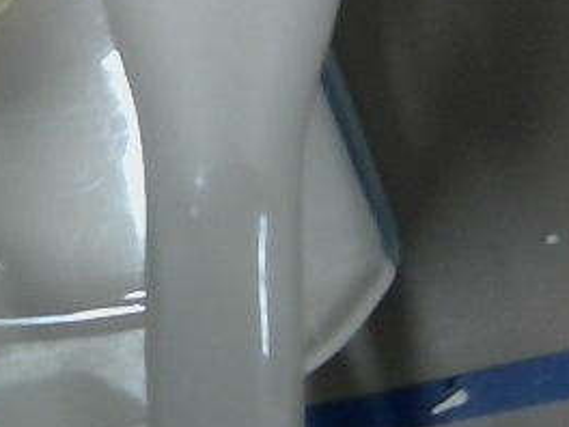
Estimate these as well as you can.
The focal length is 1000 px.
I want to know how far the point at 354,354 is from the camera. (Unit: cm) The depth is 20.8 cm.
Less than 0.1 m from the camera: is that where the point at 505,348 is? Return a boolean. false
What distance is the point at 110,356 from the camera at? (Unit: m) I'd say 0.203 m.
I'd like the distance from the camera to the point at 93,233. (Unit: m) Its depth is about 0.199 m.
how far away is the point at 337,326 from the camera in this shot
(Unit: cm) Approximately 20.3 cm.
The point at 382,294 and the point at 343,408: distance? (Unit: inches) It comes to 1.1 in.
